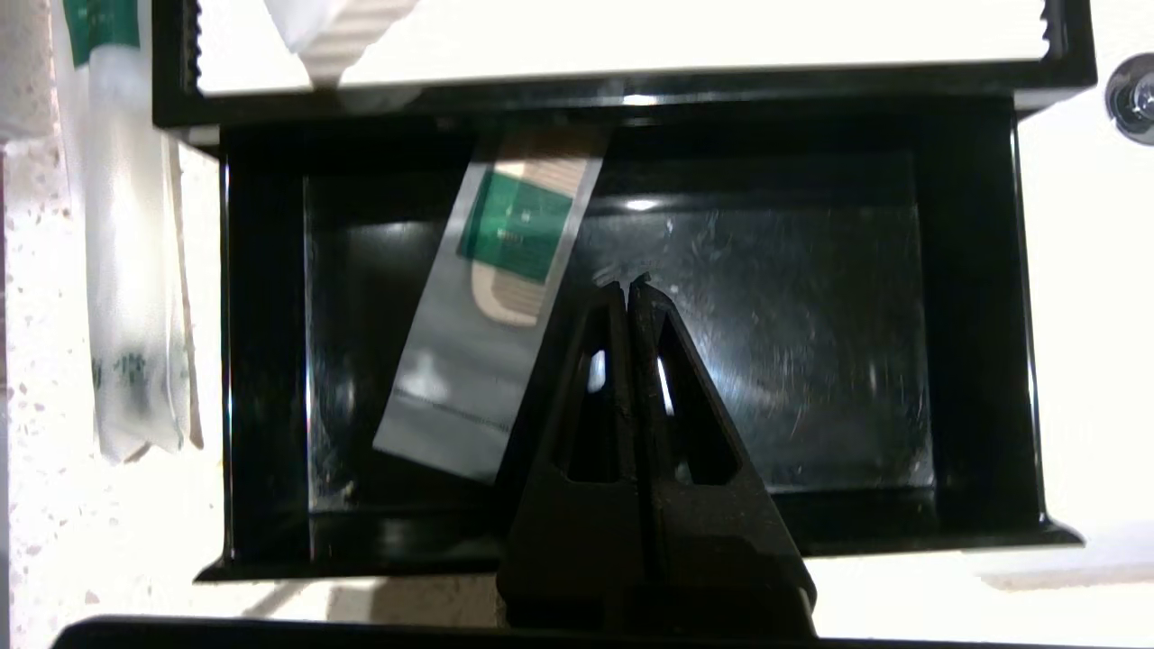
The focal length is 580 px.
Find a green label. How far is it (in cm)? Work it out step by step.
Position in the image: (519, 225)
Opposite edges: (471, 210), (559, 242)
Span in pixels = sqrt((559 - 471)**2 + (242 - 210)**2) = 94 px
Actual span ~ 2.9 cm
Depth = focal length * actual span / span in pixels = 580 * 2.9 / 94 = 17.9 cm
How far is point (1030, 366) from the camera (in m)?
0.149
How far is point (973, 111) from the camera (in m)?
0.150
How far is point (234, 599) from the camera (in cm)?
19.3
